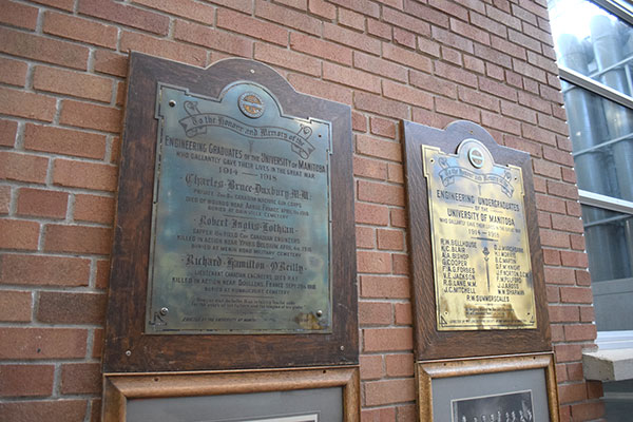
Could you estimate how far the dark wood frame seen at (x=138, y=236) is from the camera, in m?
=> 1.24 m
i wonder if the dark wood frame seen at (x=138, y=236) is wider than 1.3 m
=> No
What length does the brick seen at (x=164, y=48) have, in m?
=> 0.19 m
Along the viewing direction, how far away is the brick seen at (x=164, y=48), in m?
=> 1.39 m
